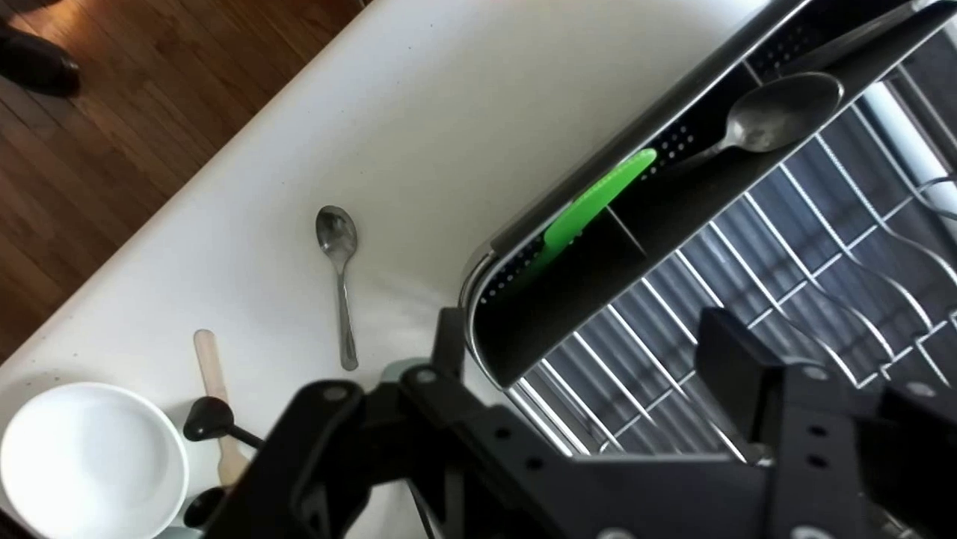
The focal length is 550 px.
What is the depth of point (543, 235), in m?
0.294
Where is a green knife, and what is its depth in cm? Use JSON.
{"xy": [599, 201], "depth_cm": 27.6}
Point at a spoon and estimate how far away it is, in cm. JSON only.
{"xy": [781, 111], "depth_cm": 26.8}
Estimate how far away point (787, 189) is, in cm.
38.4
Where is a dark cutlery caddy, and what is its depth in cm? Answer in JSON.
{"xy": [552, 323], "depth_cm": 30.2}
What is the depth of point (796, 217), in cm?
38.7
